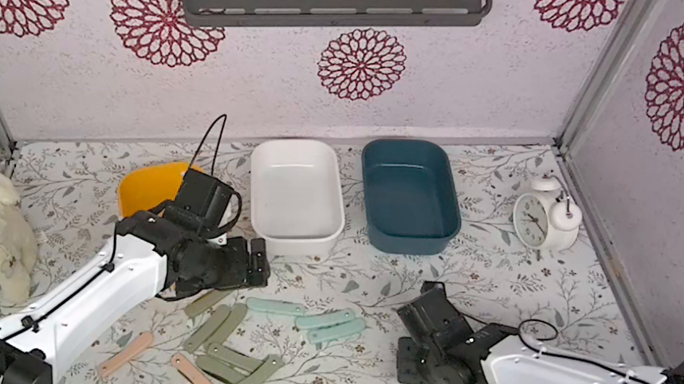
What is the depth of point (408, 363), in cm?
83.8
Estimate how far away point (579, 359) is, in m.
0.56
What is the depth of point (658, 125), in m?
1.02
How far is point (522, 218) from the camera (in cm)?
106.7
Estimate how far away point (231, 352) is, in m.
0.93
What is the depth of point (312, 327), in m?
0.97
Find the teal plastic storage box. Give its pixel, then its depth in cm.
(408, 182), 121.3 cm
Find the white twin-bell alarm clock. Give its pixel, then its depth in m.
(539, 220), 1.033 m
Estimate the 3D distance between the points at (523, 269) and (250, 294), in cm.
48.3
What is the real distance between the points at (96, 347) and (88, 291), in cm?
45.6
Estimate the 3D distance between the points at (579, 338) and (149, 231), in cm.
73.9
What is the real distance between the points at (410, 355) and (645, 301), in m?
0.52
